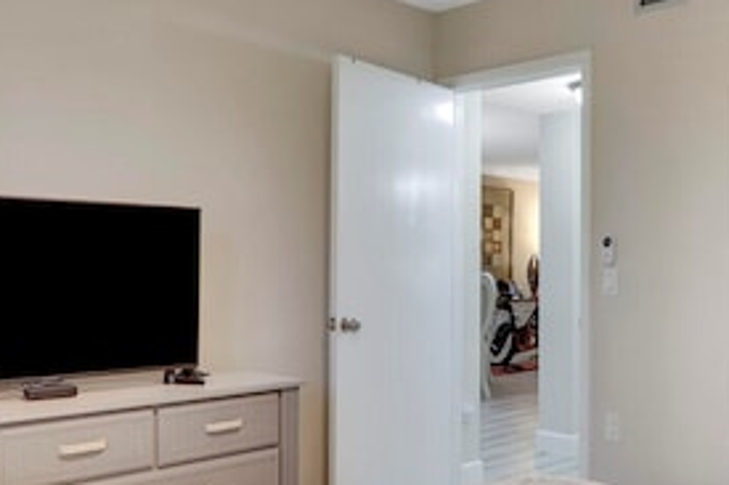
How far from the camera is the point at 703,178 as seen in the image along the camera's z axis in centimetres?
324

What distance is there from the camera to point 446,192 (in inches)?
168

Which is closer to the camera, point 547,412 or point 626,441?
point 626,441

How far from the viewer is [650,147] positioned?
344 centimetres

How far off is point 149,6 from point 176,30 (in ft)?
0.44

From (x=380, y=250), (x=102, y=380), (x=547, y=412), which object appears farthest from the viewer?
(x=547, y=412)

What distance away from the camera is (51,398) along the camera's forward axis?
2836mm

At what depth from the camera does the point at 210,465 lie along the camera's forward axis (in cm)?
303

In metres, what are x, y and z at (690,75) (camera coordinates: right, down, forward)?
(1.38, -0.71, 3.30)

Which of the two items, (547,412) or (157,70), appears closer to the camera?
(157,70)

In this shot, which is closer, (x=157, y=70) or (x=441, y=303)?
(x=157, y=70)

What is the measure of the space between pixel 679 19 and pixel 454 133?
1.38 meters

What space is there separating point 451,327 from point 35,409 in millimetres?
2149

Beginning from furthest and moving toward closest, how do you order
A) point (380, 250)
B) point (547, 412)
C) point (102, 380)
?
point (547, 412) > point (380, 250) > point (102, 380)

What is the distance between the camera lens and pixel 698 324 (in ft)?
10.6

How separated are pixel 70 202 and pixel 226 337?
37.8 inches

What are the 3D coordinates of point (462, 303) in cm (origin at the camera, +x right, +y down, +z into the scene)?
(54, 33, 441)

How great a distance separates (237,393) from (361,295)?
93 cm

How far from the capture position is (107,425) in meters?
2.81

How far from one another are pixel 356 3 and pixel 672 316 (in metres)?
2.17

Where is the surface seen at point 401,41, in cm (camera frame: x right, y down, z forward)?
(22, -107, 437)

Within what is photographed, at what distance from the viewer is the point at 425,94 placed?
4.16 meters

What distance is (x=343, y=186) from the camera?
3784 millimetres
